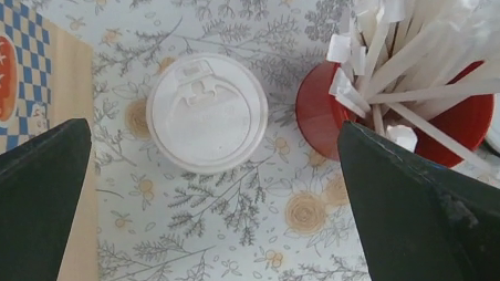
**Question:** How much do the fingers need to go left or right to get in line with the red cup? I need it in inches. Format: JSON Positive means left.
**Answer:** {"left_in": -3.2}

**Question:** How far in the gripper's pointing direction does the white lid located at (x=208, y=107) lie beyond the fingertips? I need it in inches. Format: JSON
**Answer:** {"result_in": 4.0}

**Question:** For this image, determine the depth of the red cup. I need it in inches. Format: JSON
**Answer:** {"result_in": 13.3}

